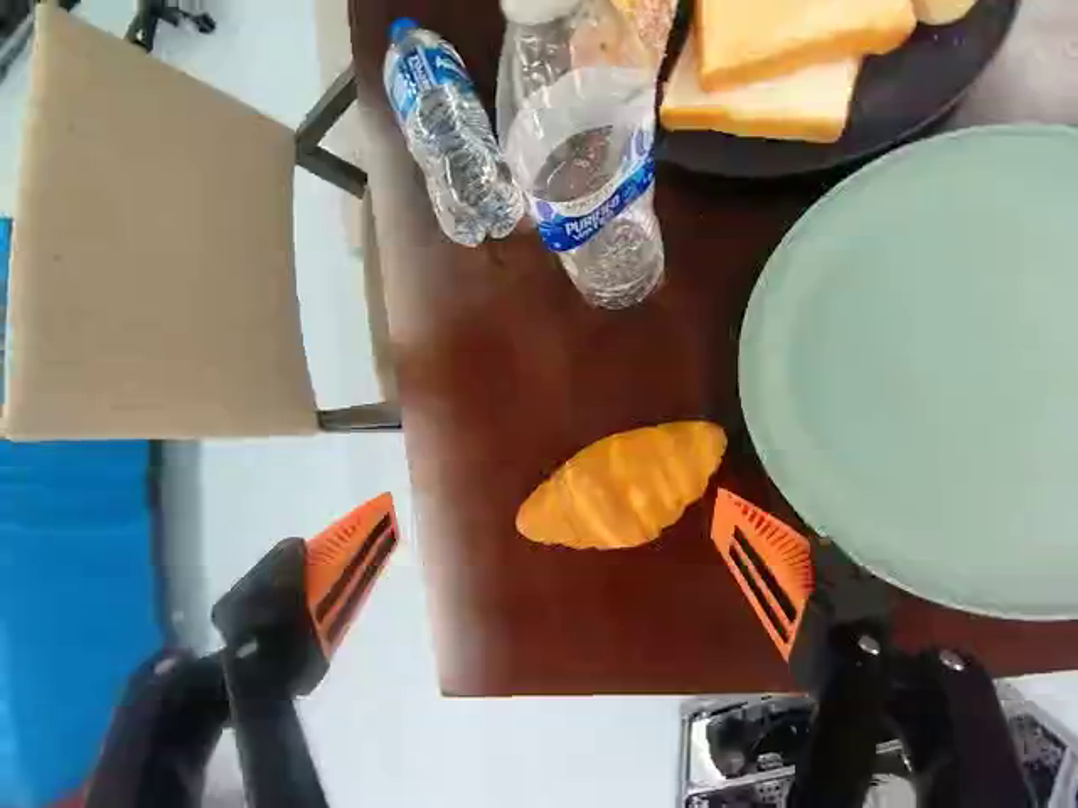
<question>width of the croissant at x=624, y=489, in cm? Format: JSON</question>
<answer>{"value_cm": 6.6}</answer>
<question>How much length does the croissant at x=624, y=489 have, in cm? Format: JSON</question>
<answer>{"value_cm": 13.0}</answer>
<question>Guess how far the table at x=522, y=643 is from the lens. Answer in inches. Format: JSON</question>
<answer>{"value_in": 11.2}</answer>
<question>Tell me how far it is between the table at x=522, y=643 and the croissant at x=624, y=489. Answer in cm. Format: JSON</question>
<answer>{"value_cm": 14.6}</answer>
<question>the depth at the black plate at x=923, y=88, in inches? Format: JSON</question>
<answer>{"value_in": 8.7}</answer>
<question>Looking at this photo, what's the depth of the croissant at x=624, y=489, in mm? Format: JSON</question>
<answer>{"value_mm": 228}</answer>
